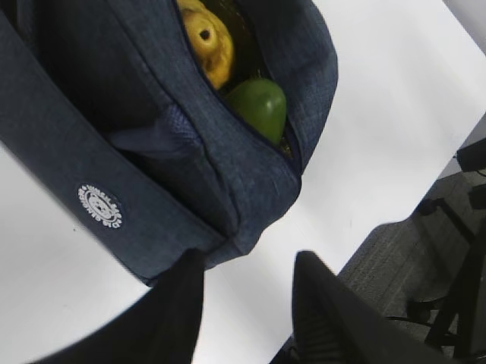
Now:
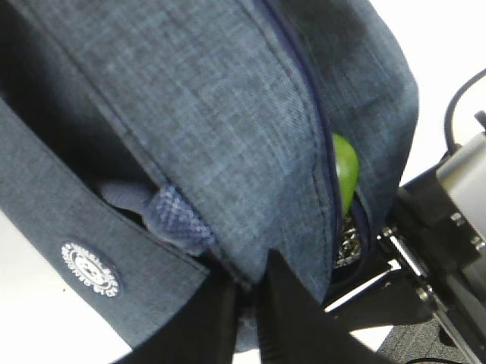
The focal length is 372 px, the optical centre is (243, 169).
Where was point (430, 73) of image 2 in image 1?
[381, 64]
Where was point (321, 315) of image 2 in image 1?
on the gripper
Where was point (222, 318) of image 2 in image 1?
on the gripper
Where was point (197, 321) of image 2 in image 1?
on the gripper
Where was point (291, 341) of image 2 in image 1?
on the gripper
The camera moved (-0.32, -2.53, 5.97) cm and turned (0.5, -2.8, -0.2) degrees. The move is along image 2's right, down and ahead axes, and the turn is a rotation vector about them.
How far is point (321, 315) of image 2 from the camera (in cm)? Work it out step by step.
In image 1: it moves with the camera, so can't triangulate
Depth by eye ≈ 8.0 cm
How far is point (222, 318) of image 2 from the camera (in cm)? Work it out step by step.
In image 1: it moves with the camera, so can't triangulate
Depth by eye ≈ 7.8 cm
